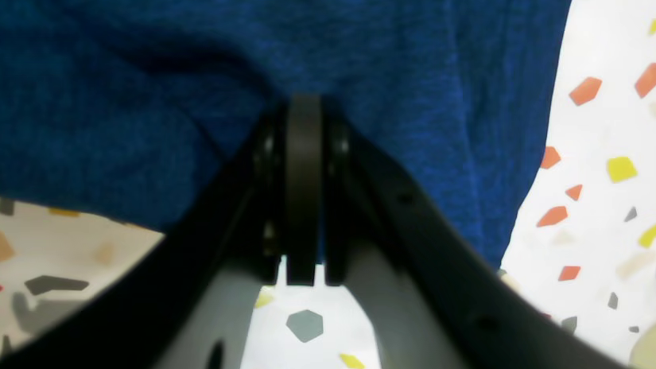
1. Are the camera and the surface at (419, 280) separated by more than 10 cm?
Nope.
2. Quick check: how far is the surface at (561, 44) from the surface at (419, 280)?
Approximately 12.1 cm.
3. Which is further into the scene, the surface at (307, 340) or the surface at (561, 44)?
The surface at (307, 340).
